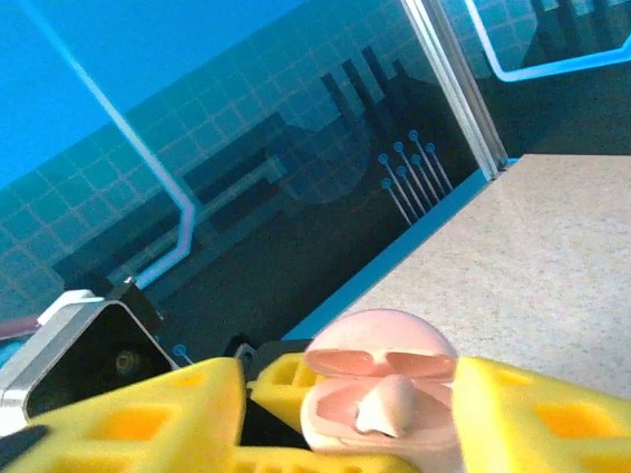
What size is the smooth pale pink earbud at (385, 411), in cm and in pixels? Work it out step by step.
Real size ≈ 1.5 cm
Endpoints: (382, 432), (391, 375)
Apparent size = √((391 − 382)² + (432 − 375)²) = 58 px
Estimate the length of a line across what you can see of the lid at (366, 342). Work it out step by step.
Real size ≈ 4.1 cm
Endpoints: (313, 340), (453, 347)
Apparent size = √((453 − 313)² + (347 − 340)²) = 140 px
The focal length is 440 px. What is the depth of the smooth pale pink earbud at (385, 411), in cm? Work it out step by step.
Depth = focal length × real size / apparent size = 440 × 1.5 / 58 = 11.4 cm
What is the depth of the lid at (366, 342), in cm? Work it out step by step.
Depth = focal length × real size / apparent size = 440 × 4.1 / 140 = 12.9 cm
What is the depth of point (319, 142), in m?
0.710
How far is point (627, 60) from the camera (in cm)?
54.6
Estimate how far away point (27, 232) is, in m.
0.557
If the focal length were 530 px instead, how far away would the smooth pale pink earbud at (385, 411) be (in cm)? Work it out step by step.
Depth = focal length × real size / apparent size = 530 × 1.5 / 58 = 13.7 cm
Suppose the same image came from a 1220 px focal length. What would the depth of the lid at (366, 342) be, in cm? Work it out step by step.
Depth = focal length × real size / apparent size = 1220 × 4.1 / 140 = 35.7 cm
